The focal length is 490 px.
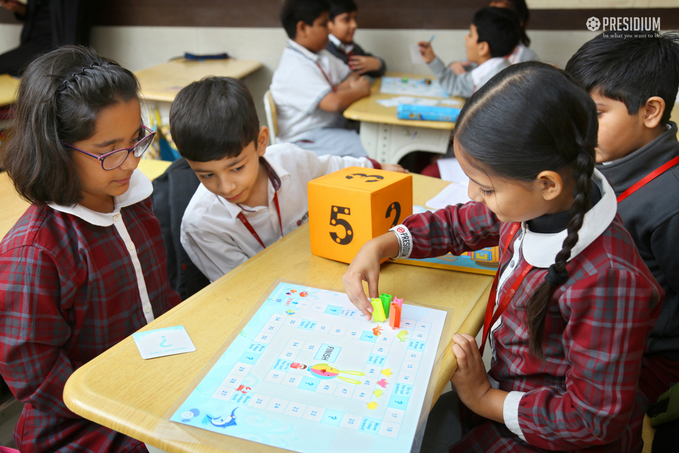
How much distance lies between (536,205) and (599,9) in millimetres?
3408

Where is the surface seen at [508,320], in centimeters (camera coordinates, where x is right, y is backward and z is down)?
(31, -89, 17)

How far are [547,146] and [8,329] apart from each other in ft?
3.32

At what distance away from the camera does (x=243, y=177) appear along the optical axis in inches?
53.2

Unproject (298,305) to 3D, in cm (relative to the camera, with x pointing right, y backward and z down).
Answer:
(-8, -95, 15)

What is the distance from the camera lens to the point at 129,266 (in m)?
1.16

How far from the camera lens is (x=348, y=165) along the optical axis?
1.73m

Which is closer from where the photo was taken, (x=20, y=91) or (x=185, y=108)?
(x=20, y=91)

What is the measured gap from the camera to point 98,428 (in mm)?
1011

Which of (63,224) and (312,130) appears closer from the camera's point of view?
(63,224)

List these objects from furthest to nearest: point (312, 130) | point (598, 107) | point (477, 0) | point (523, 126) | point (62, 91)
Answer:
point (477, 0) > point (312, 130) > point (598, 107) > point (62, 91) > point (523, 126)

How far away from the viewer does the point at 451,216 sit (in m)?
1.12

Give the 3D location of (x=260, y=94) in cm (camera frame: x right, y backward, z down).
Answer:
(-70, -436, -118)

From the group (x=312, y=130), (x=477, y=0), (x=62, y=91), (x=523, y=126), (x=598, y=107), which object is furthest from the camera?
(x=477, y=0)

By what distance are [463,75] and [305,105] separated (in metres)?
0.98

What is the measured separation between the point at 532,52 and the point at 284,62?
1544mm

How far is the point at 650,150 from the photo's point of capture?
44.6 inches

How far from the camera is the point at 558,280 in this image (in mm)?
738

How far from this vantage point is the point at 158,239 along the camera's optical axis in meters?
1.30

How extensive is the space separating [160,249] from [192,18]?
139 inches

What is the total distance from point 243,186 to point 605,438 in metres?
1.01

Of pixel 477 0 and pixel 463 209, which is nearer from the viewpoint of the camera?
pixel 463 209

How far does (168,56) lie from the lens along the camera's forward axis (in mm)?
4379
